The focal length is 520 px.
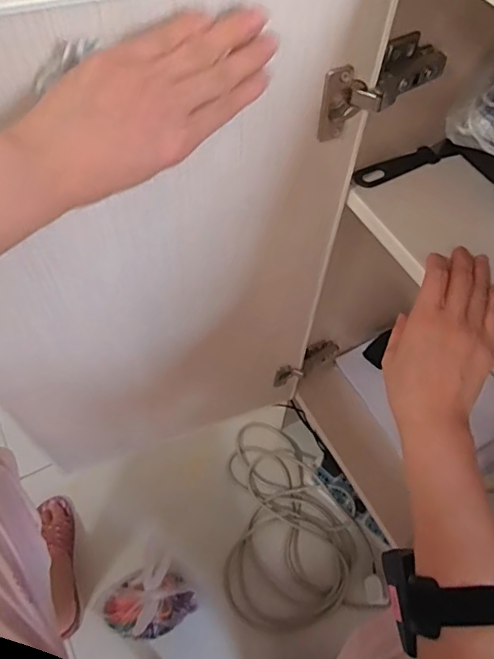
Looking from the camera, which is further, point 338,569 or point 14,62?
point 338,569

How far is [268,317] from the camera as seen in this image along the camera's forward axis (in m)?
0.633

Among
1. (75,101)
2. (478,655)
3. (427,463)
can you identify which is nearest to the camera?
(75,101)

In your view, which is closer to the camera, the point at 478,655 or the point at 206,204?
the point at 478,655

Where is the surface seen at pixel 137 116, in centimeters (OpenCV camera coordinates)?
(-5.8, -11.4, 27.7)

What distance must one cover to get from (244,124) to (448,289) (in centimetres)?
20.1

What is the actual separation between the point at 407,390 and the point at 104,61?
29.7 centimetres

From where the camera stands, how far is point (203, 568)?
0.914 m

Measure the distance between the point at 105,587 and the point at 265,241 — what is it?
27.53 inches

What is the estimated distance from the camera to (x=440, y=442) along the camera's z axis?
36.6 centimetres

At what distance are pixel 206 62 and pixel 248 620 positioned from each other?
34.44 inches

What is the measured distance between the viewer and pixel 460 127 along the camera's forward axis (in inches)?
17.97

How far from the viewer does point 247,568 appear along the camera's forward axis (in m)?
0.920

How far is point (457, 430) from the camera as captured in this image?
0.370m

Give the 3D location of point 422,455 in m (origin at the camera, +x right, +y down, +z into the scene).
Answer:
(0.126, 0.090, 0.370)

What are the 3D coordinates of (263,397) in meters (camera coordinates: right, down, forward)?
(0.026, 0.109, 0.826)

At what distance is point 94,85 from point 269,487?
840mm

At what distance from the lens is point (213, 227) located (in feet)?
1.527

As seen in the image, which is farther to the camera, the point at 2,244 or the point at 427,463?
the point at 427,463

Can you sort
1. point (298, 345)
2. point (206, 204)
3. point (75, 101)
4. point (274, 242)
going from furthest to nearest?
point (298, 345)
point (274, 242)
point (206, 204)
point (75, 101)

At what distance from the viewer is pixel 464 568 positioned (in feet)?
1.076

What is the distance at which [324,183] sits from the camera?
463 mm

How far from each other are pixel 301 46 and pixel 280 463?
0.800 meters
